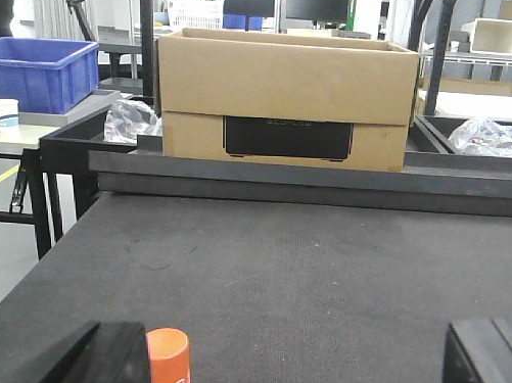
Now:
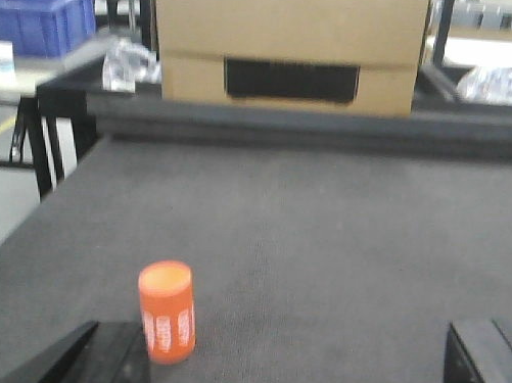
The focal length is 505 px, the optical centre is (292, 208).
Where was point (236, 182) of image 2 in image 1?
[233, 238]
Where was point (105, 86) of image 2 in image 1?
[107, 140]
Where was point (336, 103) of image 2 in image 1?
[331, 158]
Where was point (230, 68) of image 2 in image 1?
[229, 125]
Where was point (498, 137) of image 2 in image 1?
[488, 192]
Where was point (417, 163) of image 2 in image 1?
[410, 218]
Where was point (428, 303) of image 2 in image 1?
[423, 365]
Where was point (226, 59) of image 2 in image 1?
[225, 117]
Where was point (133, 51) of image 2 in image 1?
[135, 106]
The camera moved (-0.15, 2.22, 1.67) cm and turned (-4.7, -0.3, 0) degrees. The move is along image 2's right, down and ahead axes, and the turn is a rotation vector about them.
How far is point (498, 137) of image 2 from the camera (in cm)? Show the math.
Match in image 1: (488, 192)
Lens distortion: small
With the camera's turn undone = (488, 192) rotated by (4.7, 0.3, 0) degrees = (492, 150)
Disparity in y = 150 - 137 = 13 px
Pixels from centre = 150 - 208 = -58 px
Depth = (focal length * move down - pixels from centre * move ahead) / disparity = (505 * 2.22 - (-58) * 1.67) / 13 = (1121.1 - (-96.86)) / 13 = 1217.96 / 13 = 93.7 cm
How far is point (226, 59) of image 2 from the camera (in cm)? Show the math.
Match in image 1: (225, 117)
Lens distortion: small
With the camera's turn undone = (225, 117) rotated by (4.7, 0.3, 0) degrees = (226, 74)
Disparity in y = 74 - 59 = 15 px
Pixels from centre = 74 - 208 = -134 px
Depth = (focal length * move down - pixels from centre * move ahead) / disparity = (505 * 2.22 - (-134) * 1.67) / 15 = (1121.1 - (-223.78)) / 15 = 1344.88 / 15 = 89.7 cm
